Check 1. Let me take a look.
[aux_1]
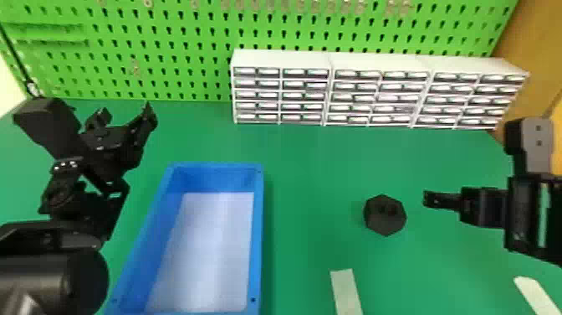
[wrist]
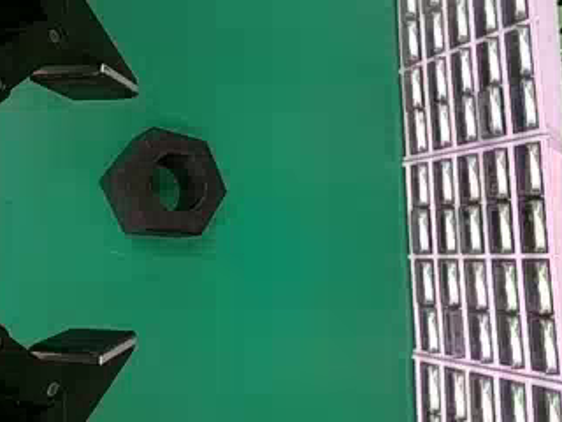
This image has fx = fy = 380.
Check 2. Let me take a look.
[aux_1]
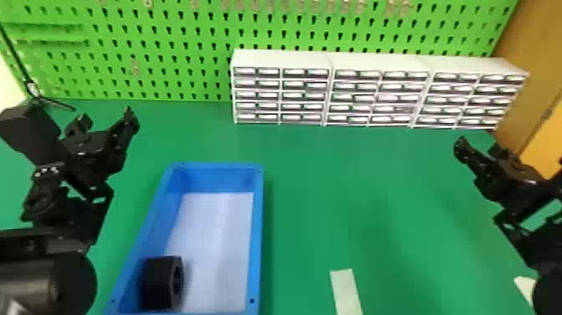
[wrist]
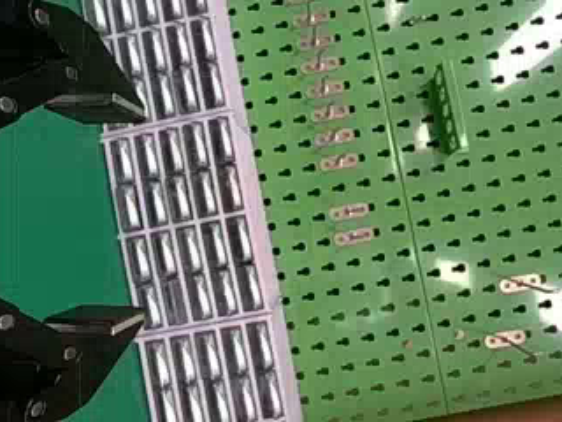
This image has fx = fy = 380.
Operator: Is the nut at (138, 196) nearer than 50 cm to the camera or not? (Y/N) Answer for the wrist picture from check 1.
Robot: Y
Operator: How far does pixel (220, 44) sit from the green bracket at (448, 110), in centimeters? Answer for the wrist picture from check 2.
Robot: 41.7
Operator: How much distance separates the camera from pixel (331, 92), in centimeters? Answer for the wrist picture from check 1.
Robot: 54.4
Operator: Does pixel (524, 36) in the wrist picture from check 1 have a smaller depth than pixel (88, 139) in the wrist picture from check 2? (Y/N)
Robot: Y
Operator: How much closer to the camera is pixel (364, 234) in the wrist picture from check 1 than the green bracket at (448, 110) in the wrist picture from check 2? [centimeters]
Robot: 10.0
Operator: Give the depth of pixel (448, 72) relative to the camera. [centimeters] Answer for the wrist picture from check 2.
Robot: 64.9
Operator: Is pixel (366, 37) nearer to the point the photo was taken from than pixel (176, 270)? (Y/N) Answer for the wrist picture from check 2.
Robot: N
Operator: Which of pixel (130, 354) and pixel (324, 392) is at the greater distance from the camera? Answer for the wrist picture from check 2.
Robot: pixel (324, 392)
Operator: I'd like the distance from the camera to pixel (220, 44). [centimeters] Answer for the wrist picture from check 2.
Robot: 64.9
